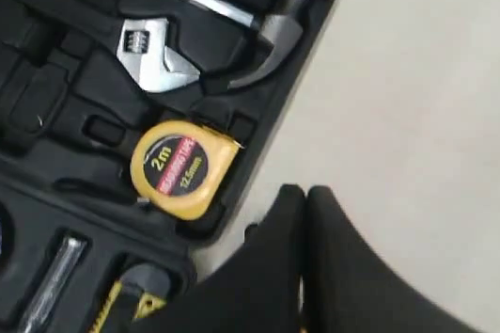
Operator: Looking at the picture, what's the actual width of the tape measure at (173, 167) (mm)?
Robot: 55 millimetres
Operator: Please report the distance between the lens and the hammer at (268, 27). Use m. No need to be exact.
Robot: 0.31 metres
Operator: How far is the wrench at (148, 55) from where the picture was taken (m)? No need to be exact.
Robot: 0.29 metres
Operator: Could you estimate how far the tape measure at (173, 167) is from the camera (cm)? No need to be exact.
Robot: 28 centimetres
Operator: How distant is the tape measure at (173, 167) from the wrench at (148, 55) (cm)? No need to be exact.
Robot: 7 centimetres
